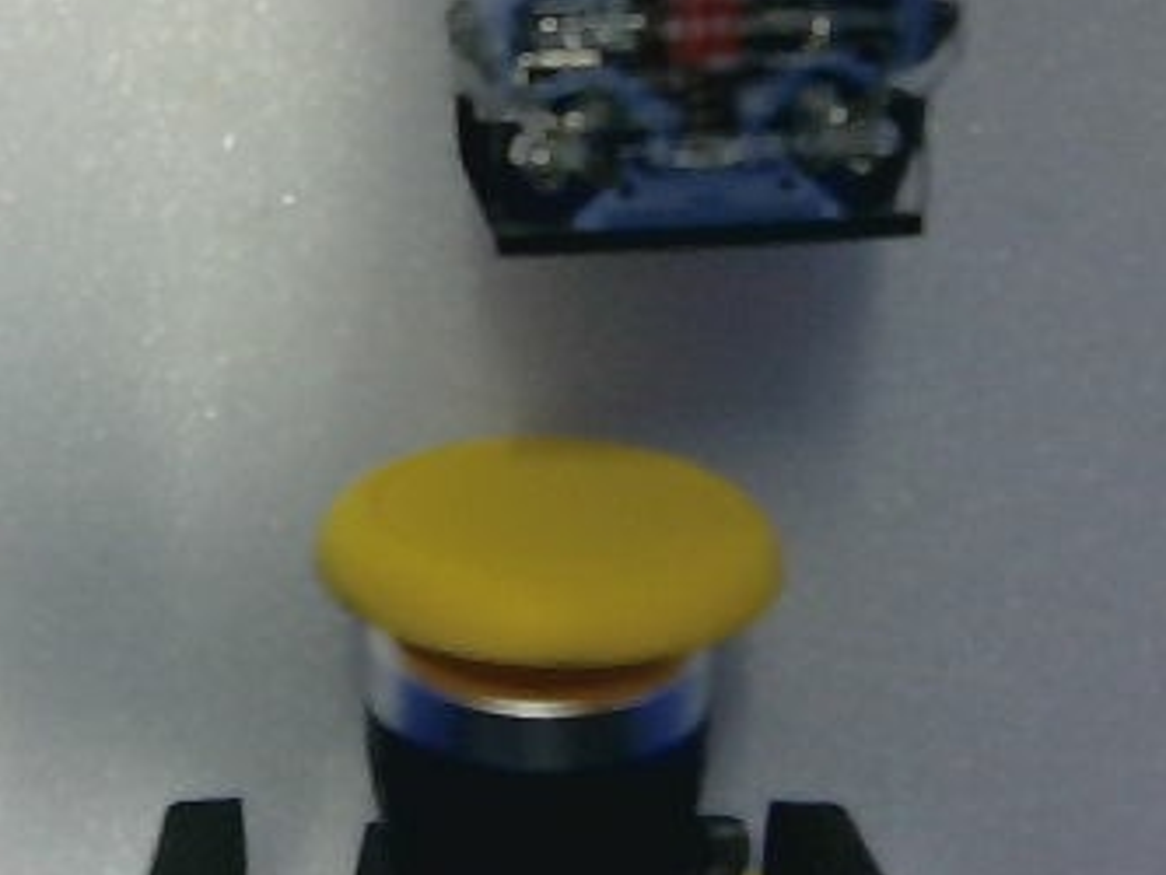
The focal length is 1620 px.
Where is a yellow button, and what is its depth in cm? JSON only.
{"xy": [533, 554], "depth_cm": 13.1}
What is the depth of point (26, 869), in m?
0.17
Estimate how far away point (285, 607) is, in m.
0.16
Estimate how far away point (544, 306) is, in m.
0.15
